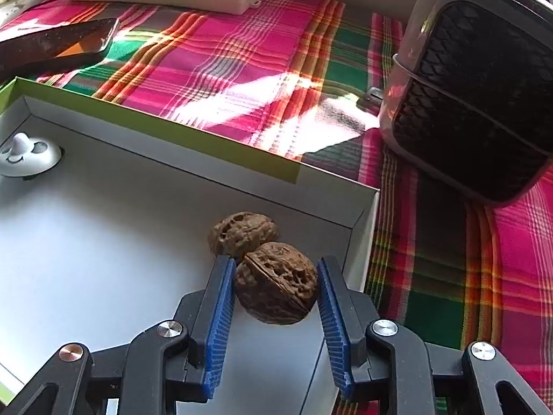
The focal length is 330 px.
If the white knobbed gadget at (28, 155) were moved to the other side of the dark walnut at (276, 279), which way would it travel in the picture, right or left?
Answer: right
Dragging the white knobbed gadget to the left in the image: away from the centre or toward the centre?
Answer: away from the centre
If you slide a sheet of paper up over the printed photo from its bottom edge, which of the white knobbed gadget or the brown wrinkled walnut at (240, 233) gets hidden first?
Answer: the brown wrinkled walnut
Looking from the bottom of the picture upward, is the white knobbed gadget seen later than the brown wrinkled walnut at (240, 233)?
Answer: yes
